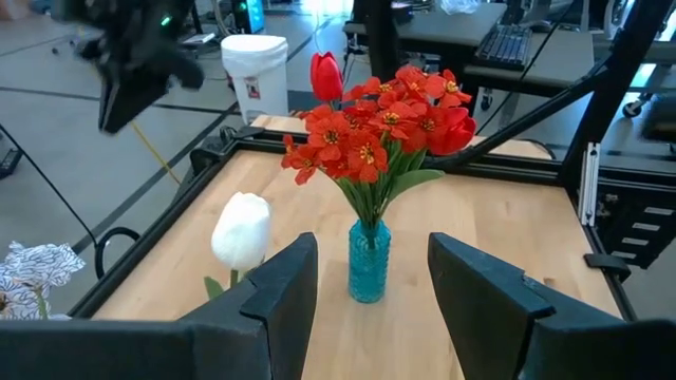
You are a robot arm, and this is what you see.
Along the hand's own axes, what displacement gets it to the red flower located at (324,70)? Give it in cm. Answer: Estimate: 2.6 centimetres left, 5.4 centimetres up and 25.2 centimetres forward.
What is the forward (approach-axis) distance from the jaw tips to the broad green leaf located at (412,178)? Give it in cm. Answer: 22.6 centimetres or so.
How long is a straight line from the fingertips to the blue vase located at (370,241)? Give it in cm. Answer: The gap is 32.7 centimetres.
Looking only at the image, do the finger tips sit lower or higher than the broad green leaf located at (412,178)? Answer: In the image, the finger tips appear lower than the broad green leaf located at (412,178).
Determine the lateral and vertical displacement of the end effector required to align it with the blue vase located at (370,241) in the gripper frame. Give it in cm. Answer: To center the blue vase located at (370,241) on the tool axis, the gripper moves 2.6 centimetres right and 14.9 centimetres down.
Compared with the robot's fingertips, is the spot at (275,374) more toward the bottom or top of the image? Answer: The spot at (275,374) is nearer the bottom of the image than the robot's fingertips.
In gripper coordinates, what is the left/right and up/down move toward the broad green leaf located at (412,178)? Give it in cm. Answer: The in-plane displacement from the gripper axis to the broad green leaf located at (412,178) amounts to 6.0 centimetres right and 4.7 centimetres down.
